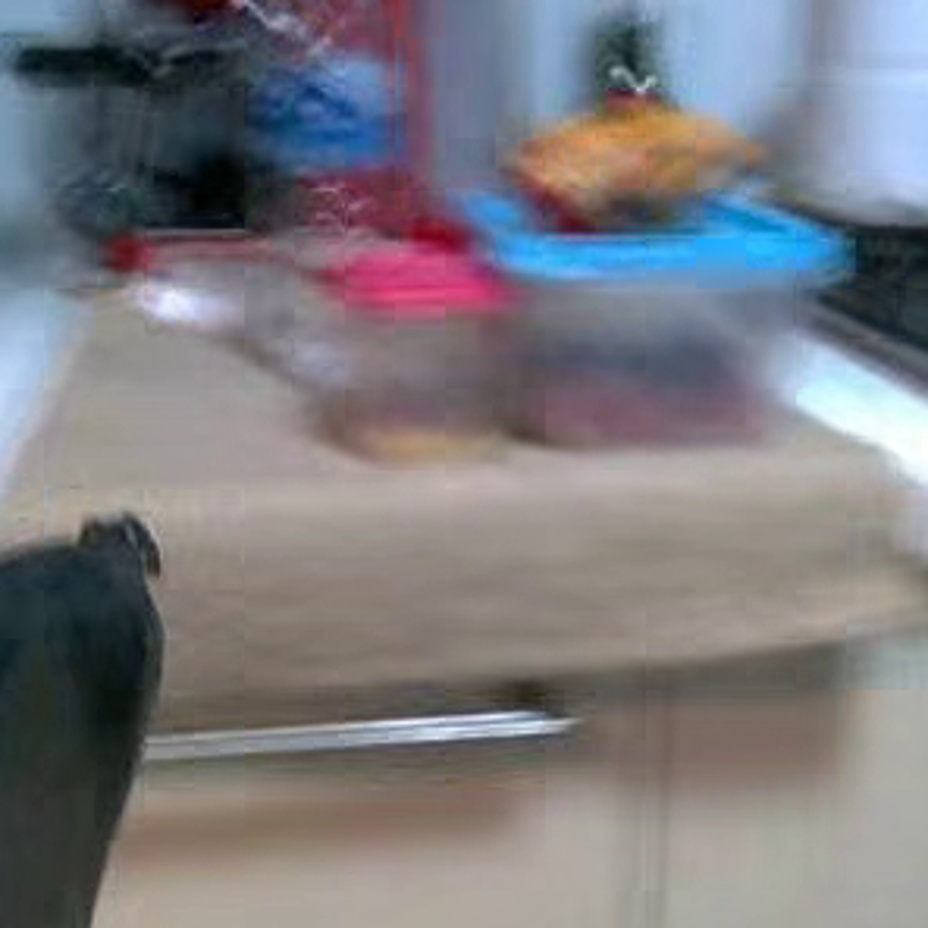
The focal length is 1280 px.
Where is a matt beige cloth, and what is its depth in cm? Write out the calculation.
Location: (324, 565)
Edge pixels: (18, 479), (883, 628)
Size in pixels = sqrt((883 - 18)**2 + (628 - 479)**2) = 878 px
Actual size ~ 32.2 cm
Distance from the camera = focal length * actual size / size in pixels = 1280 * 32.2 / 878 = 46.9 cm
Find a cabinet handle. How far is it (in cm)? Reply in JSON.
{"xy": [518, 722], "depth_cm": 48.0}
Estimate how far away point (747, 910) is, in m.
0.539
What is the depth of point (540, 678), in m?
0.491
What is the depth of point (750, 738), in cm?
51.2
